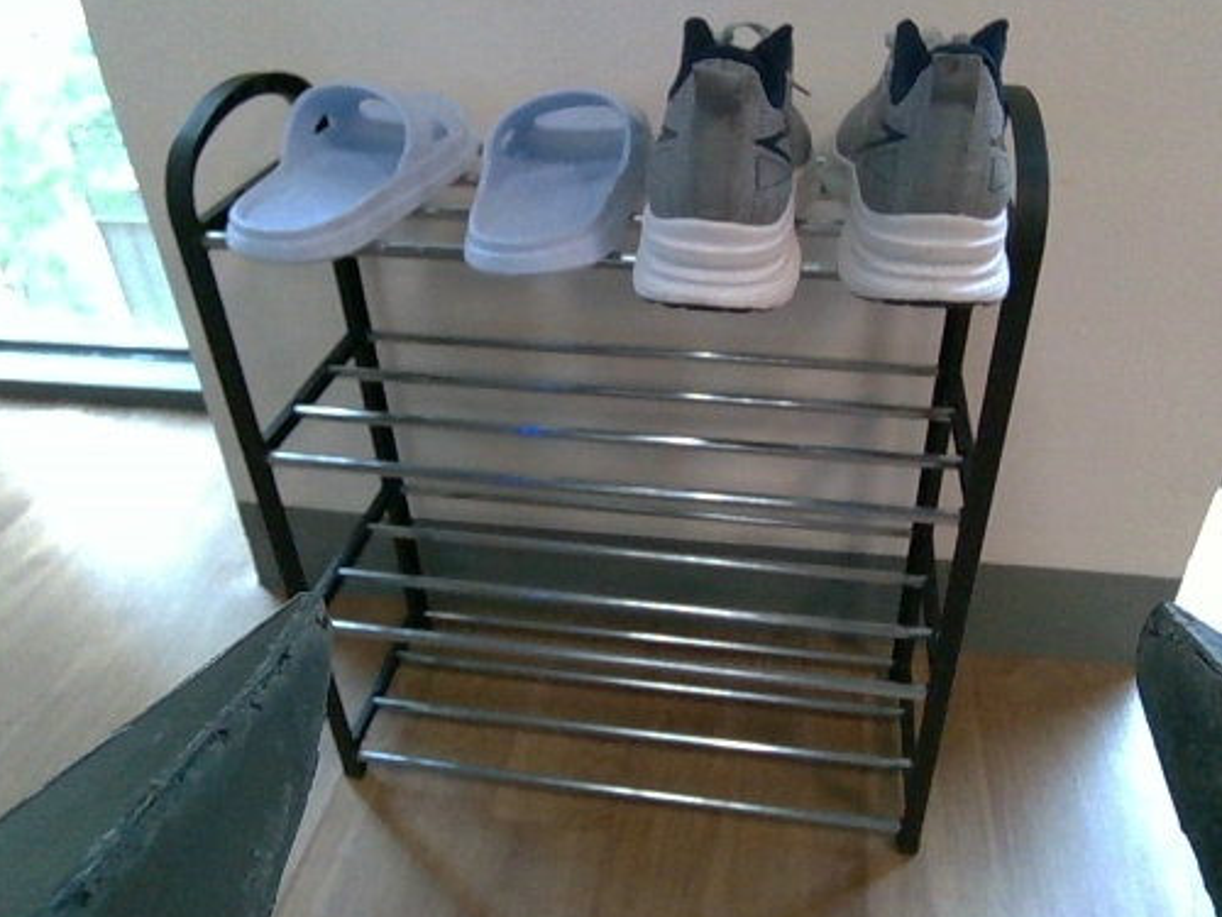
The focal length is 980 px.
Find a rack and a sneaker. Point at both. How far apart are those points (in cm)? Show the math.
Rack: pixel (631, 661), depth ≈ 94.0 cm
Sneaker: pixel (717, 240), depth ≈ 49.6 cm
Gap across the image ≈ 33.3 cm
Depth gap = 94.0 − 49.6 = 44.4 cm
Distance = √(gap across the image² + depth gap²) = √(33.3² + 44.4²) = 55.5 cm
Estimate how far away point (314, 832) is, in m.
0.839
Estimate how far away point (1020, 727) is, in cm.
90.4
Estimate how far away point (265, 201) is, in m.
0.576
